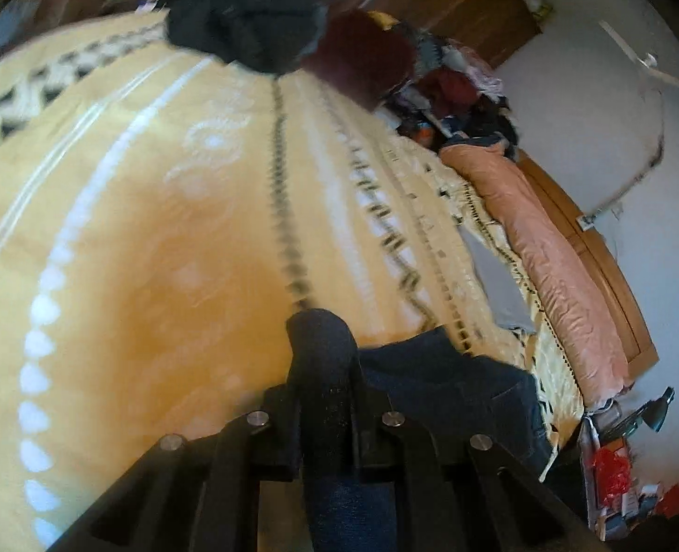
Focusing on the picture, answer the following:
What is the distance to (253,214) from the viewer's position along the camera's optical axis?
0.838ft

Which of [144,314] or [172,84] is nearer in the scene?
[144,314]

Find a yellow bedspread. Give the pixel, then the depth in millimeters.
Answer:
(142,260), 152 millimeters

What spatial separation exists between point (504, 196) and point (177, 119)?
51.44 inches

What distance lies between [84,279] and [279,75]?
0.808 meters

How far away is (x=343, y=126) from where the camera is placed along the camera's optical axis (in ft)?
2.327

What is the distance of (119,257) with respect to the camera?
0.140 meters

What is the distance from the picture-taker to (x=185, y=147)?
0.793 feet

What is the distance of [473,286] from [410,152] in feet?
2.413

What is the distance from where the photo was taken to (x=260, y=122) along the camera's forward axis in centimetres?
39.1

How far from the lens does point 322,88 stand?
912 mm

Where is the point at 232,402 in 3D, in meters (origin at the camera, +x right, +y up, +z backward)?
(-0.060, -0.071, -0.143)

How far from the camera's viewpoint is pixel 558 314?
0.865 meters

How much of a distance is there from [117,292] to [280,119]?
1.421ft

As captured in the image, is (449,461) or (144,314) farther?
(144,314)

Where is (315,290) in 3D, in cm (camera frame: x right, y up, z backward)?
(-2.1, -1.2, -25.1)

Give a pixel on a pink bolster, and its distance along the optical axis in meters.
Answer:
(558, 279), 0.927 meters

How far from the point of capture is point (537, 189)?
4.520ft

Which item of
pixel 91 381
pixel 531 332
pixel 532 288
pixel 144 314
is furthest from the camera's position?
pixel 532 288
